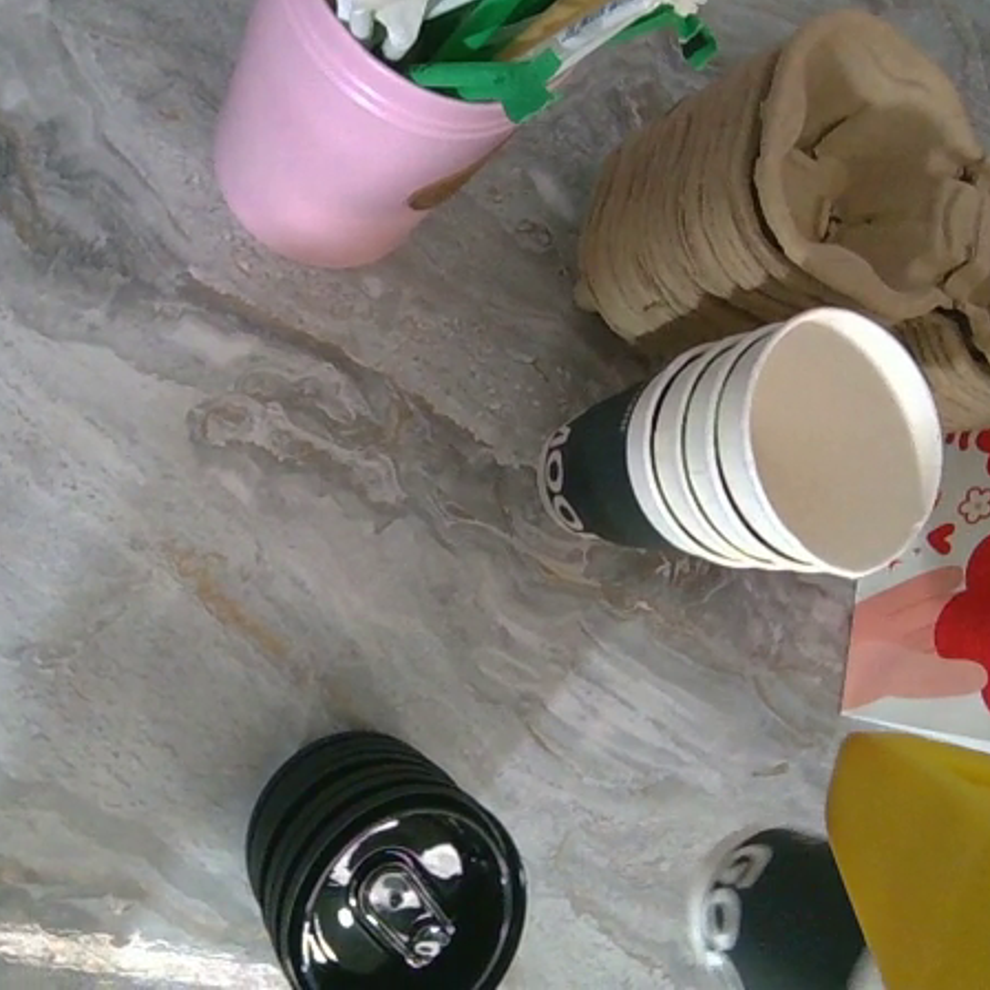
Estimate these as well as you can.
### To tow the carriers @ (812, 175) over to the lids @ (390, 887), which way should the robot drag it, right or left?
Left

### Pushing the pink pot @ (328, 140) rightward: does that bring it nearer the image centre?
Yes

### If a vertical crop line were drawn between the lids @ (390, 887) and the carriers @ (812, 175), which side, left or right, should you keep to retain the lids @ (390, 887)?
Left

